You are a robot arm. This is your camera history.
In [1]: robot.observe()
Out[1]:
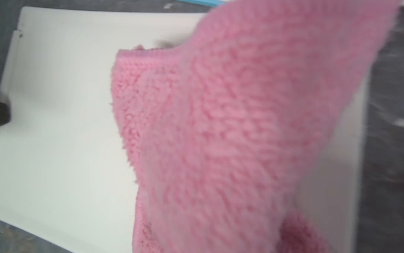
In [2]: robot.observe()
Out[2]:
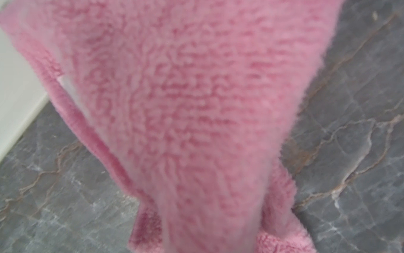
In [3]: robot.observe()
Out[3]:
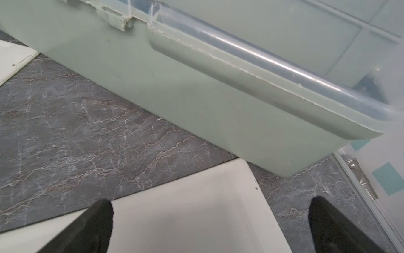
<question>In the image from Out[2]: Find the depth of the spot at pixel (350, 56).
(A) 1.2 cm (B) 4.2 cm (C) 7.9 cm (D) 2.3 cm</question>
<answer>C</answer>
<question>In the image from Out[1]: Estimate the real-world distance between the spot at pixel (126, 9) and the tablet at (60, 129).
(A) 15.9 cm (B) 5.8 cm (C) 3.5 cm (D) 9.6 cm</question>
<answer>D</answer>
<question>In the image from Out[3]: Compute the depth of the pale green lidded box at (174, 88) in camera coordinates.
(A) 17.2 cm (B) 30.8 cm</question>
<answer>A</answer>
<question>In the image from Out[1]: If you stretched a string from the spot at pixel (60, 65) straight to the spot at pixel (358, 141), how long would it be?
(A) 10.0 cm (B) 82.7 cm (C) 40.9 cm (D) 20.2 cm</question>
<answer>D</answer>
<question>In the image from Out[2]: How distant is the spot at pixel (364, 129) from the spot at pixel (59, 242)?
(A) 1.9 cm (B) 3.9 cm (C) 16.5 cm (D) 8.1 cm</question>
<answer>C</answer>
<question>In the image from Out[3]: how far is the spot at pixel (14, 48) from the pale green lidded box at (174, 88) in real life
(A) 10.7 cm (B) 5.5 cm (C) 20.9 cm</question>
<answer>C</answer>
